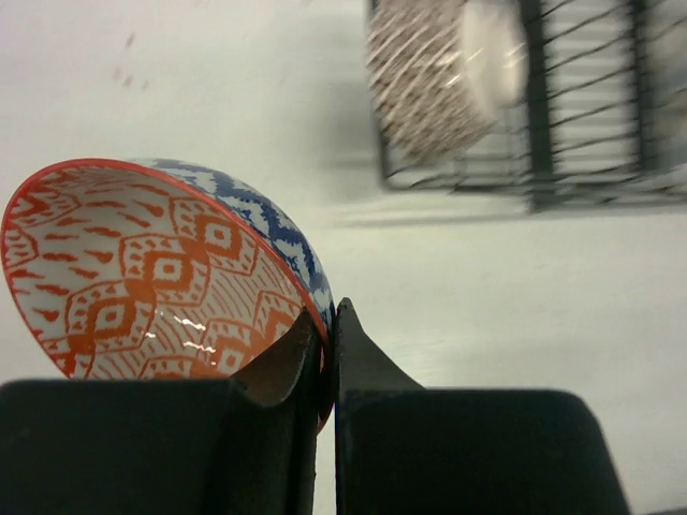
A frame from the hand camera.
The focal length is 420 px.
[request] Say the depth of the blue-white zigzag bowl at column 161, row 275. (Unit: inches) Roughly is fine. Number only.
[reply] 7
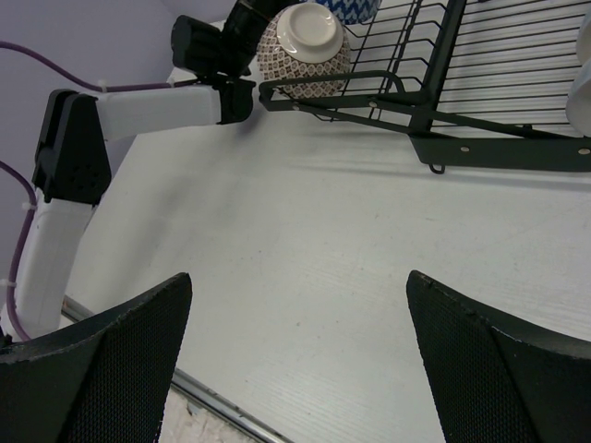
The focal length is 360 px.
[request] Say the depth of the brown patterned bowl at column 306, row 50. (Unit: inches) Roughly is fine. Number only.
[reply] 15
